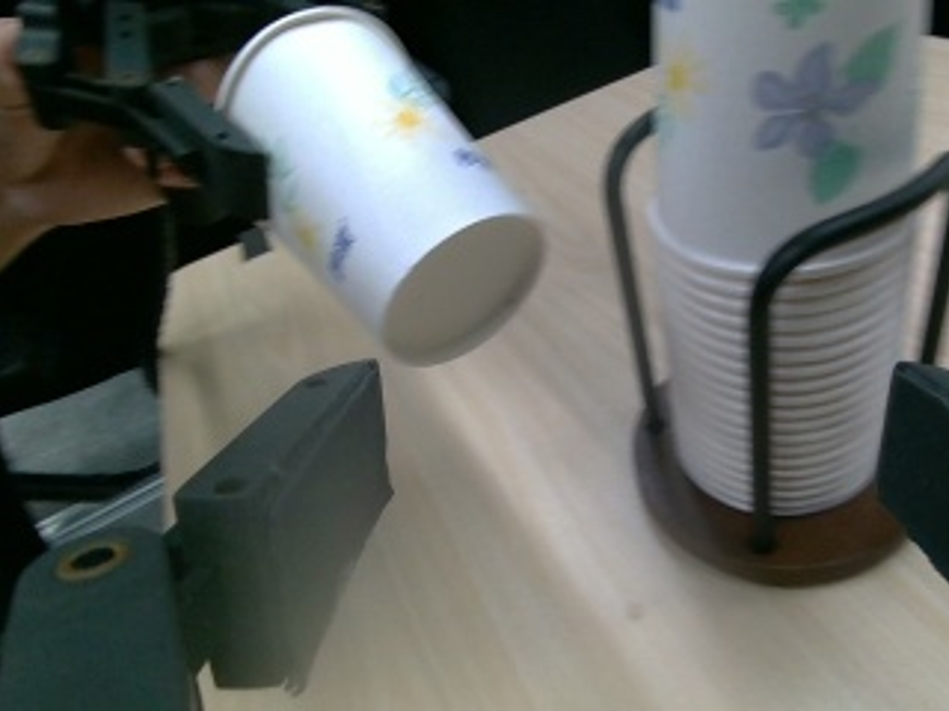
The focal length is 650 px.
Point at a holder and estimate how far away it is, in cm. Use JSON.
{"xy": [814, 549], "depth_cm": 20.4}
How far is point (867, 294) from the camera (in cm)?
16.0
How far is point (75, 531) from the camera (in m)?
1.163
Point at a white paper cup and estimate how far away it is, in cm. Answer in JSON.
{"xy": [398, 214], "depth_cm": 15.5}
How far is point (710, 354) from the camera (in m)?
0.181
